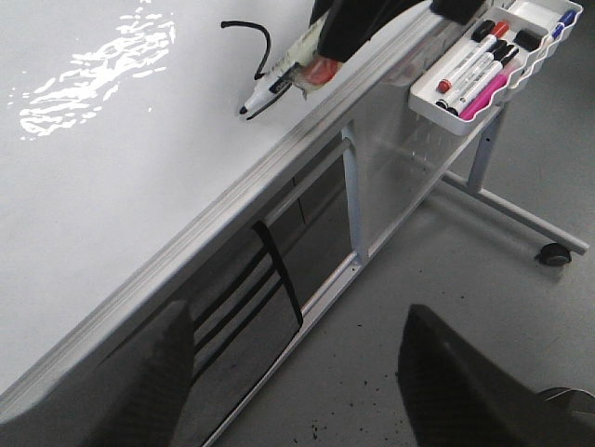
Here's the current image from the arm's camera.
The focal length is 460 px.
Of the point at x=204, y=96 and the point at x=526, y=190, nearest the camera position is the point at x=204, y=96.
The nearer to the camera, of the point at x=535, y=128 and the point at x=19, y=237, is the point at x=19, y=237.
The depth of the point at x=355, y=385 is 40.4 inches.
